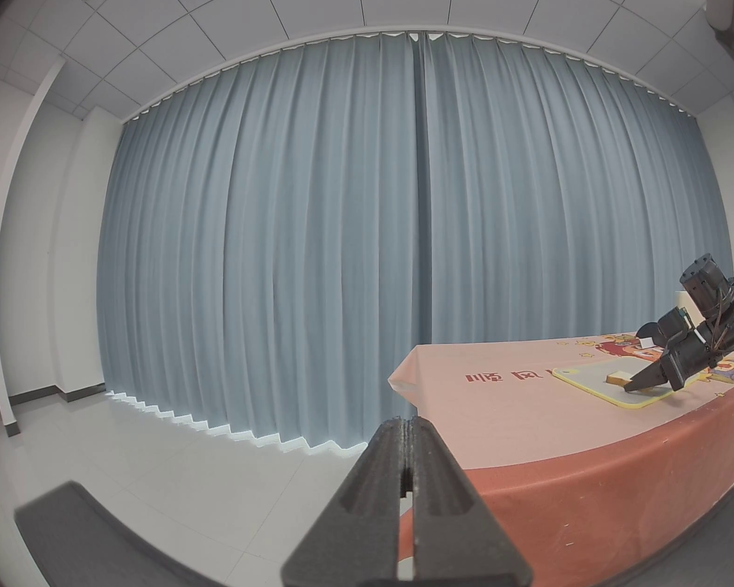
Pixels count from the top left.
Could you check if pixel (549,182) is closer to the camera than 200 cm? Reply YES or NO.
YES
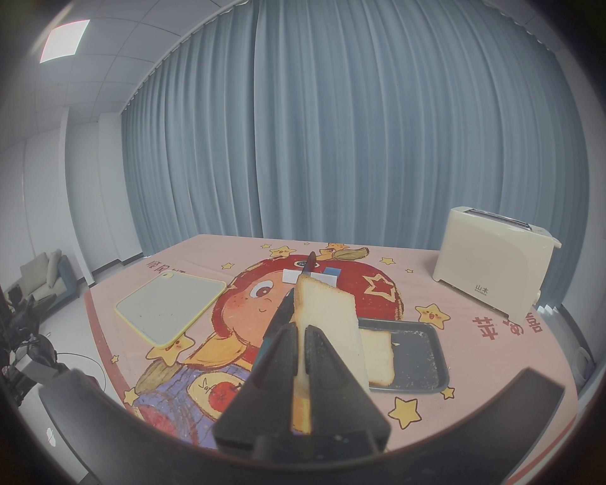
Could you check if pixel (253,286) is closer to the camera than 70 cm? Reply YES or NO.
YES
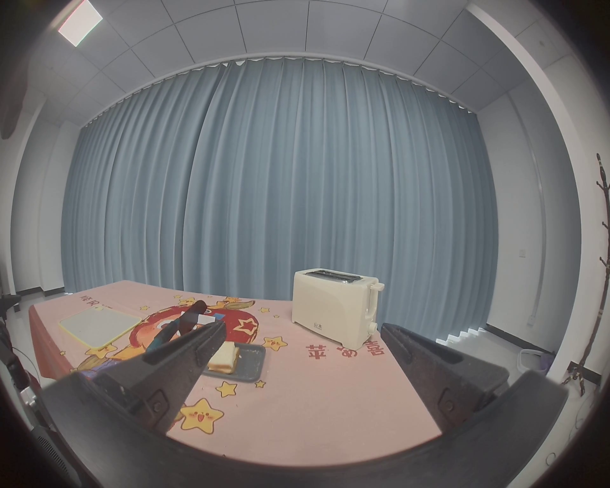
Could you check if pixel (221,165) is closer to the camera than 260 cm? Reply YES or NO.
YES
